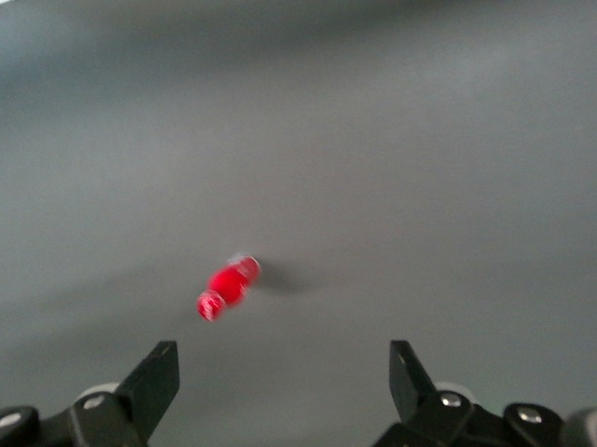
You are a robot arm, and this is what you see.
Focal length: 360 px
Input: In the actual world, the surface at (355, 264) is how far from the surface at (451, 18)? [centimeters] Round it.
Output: 40 centimeters
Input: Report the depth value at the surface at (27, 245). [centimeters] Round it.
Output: 62 centimeters
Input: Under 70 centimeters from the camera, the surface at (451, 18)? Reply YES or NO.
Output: YES
